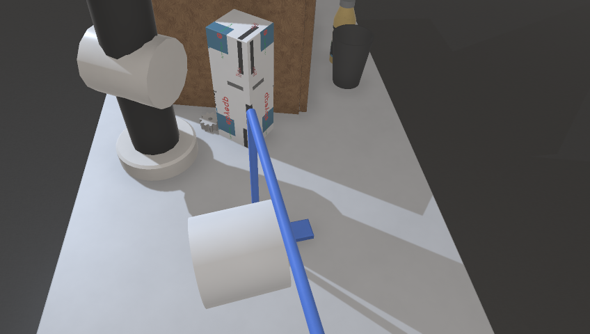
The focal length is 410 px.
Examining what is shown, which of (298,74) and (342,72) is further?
(342,72)

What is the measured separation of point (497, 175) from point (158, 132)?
1.399m

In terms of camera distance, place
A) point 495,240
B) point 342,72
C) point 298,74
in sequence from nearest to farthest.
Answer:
point 298,74, point 342,72, point 495,240

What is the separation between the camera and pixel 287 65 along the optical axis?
709 mm

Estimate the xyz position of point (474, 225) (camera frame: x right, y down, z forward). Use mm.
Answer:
(626, 204, 1441)

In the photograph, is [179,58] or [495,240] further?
[495,240]

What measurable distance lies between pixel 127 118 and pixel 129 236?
17.1 centimetres

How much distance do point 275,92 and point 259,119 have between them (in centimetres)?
8.6

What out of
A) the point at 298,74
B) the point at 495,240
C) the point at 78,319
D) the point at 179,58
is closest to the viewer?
the point at 78,319

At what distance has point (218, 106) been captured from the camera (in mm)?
689

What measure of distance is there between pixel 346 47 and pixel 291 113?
159 millimetres

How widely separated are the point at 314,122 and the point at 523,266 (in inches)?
38.91

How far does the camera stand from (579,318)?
1229 millimetres

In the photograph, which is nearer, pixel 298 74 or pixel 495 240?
pixel 298 74

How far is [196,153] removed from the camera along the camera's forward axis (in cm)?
69.4

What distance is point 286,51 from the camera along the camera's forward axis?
2.262ft

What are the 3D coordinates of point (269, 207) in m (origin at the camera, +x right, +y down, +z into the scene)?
(-0.022, 0.036, 0.366)

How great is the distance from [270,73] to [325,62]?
28.0 cm

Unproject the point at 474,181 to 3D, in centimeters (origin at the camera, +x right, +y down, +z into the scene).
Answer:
(68.6, 5.7, 157.9)

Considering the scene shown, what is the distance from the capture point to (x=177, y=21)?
66.5 cm

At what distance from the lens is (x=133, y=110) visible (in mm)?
587

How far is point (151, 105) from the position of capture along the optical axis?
56.1 centimetres

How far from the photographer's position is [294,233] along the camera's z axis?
59.2 centimetres
